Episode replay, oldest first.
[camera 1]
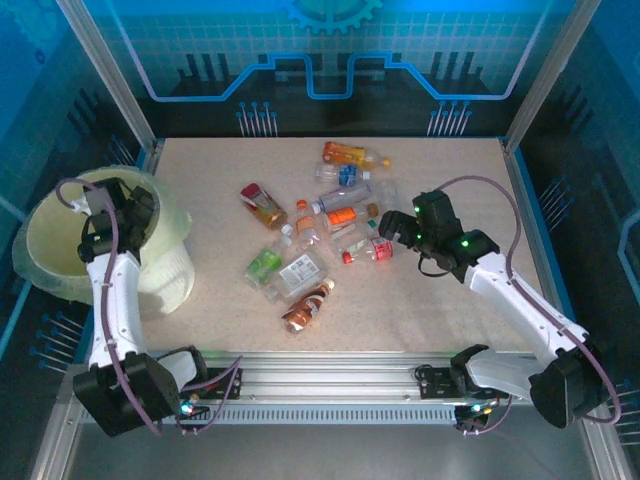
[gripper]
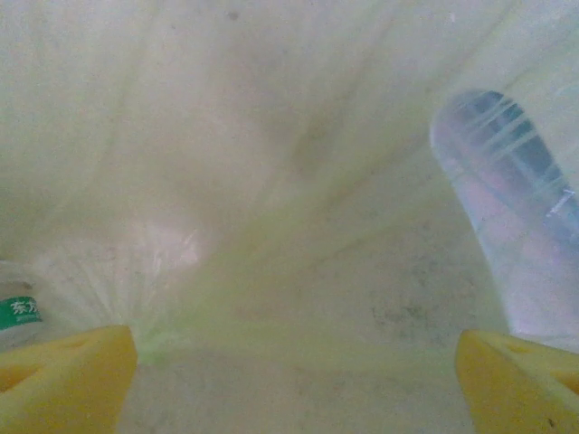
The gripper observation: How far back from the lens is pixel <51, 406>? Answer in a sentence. The depth is 0.066 m.
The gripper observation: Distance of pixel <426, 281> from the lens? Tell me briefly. Depth: 0.388 m.
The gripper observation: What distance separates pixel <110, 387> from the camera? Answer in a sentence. The camera is 0.084 m from pixel <110, 387>.
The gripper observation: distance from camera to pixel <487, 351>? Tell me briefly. About 0.079 m from the camera.
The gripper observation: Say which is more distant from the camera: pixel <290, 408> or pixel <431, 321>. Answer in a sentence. Pixel <431, 321> is further away.
